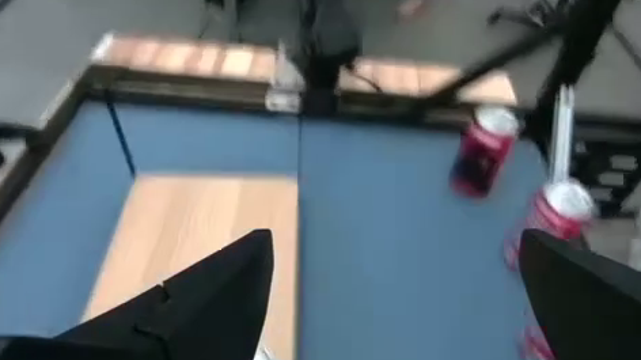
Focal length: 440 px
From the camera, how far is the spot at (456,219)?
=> ~58.6 cm
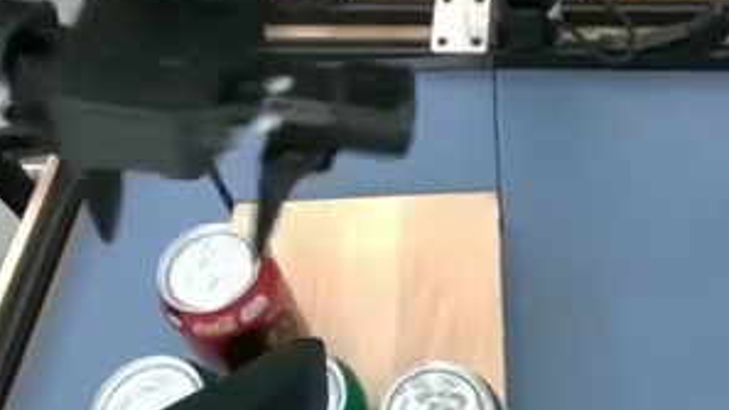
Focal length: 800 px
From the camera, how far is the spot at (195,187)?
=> ~68.7 cm
